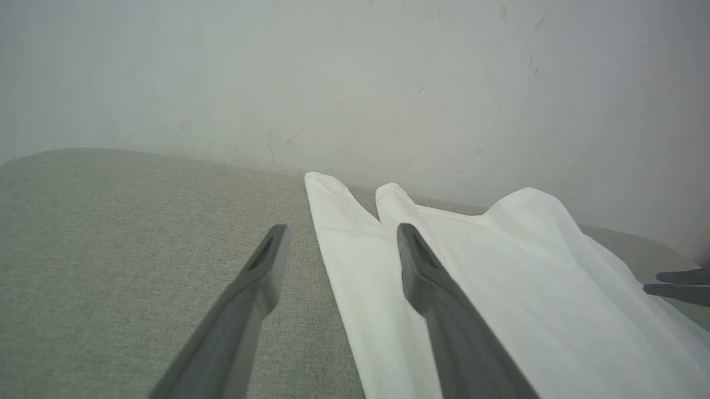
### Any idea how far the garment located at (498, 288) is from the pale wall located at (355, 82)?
0.374 m

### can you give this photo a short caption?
a robot gripper reaches toward white fabric draped over a grey textured surface.

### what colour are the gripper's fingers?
the gripper's fingers are dark grey.

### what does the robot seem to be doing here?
it looks like it's handling a piece of fabric, maybe to fold or straighten it.

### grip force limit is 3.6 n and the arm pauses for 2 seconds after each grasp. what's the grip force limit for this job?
the grip force limit is 3.6 n.

